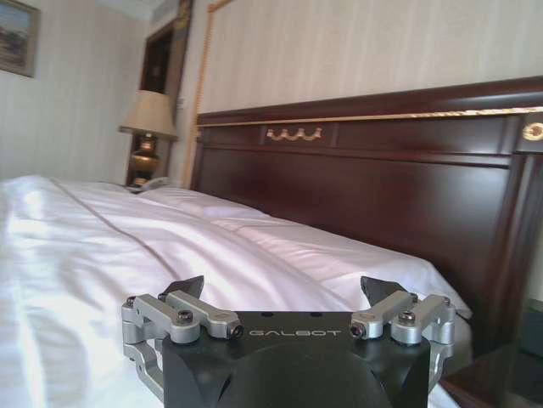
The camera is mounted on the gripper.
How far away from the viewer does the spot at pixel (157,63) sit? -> 3.37 metres
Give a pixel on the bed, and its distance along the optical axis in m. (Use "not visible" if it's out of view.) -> (102,246), 0.56 metres
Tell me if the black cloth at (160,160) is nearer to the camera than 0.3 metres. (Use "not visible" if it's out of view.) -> not visible
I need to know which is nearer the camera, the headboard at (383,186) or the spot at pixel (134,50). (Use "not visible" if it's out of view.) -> The headboard at (383,186)
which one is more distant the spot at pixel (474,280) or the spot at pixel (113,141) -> The spot at pixel (113,141)
